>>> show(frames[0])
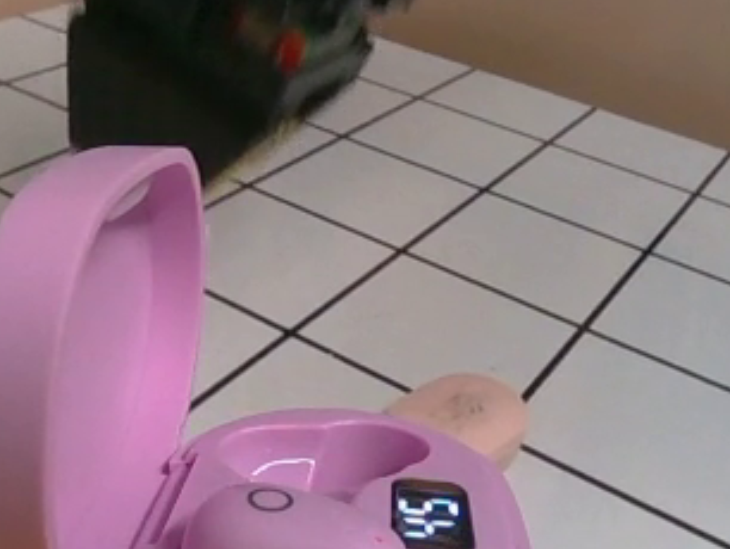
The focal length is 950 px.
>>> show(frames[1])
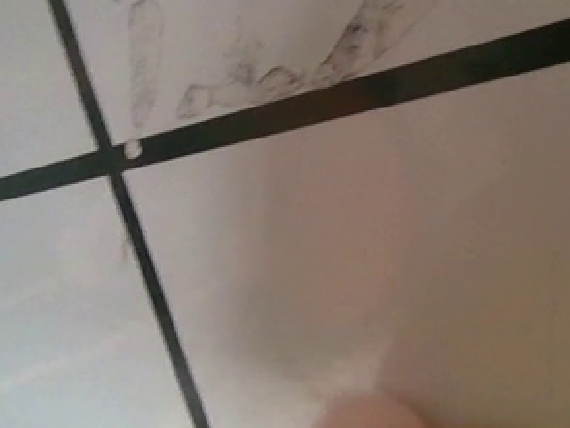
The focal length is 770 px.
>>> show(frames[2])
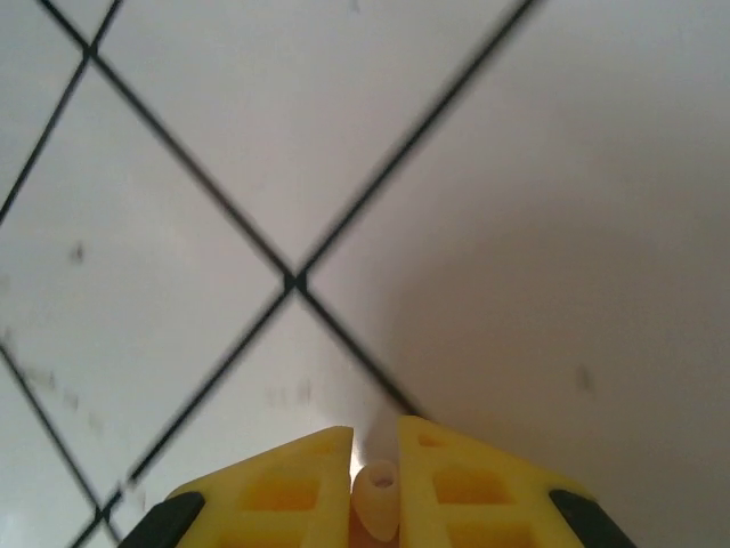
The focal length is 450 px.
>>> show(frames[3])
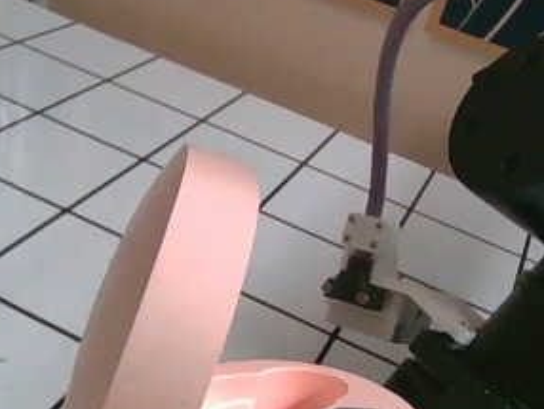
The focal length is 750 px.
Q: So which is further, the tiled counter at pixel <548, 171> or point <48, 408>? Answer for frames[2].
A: Point <48, 408>.
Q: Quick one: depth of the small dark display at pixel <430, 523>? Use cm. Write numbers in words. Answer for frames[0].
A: Ten centimetres.
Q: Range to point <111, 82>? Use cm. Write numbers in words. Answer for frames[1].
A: Eleven centimetres.
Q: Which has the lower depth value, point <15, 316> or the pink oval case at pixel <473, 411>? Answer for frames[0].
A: Point <15, 316>.
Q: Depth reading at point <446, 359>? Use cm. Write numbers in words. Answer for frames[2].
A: Ten centimetres.
